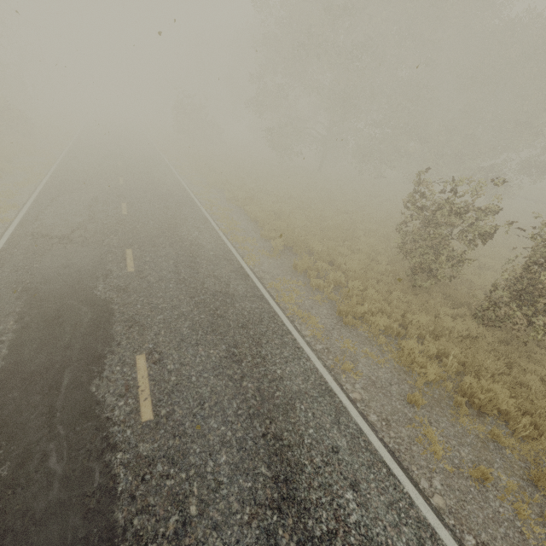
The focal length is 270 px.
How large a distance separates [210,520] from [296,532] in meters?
1.16

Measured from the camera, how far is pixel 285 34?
71.9 feet

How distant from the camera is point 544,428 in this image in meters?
5.73

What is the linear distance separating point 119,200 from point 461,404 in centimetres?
1522

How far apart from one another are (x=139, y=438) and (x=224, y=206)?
511 inches

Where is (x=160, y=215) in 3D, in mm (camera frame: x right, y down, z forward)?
(-5124, -2630, 12469)

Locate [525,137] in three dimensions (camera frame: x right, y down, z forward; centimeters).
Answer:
(1820, -973, 1964)

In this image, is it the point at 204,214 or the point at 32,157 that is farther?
the point at 32,157

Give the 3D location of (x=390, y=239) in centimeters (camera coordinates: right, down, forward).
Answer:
(616, -177, 1434)

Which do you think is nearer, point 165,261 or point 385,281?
point 165,261

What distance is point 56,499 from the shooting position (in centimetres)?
358

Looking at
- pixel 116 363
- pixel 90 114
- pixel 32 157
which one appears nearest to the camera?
pixel 116 363

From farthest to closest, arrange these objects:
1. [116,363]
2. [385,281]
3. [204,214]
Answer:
[204,214] → [385,281] → [116,363]

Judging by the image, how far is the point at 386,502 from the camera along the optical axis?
4.14 meters

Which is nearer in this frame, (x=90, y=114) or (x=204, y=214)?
(x=204, y=214)

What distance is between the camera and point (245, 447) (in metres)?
4.46

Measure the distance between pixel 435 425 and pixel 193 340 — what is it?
214 inches

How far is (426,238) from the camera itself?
8.99 metres

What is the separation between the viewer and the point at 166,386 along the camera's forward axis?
17.0 feet

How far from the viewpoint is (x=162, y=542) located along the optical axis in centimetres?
337

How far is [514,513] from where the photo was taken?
14.5ft
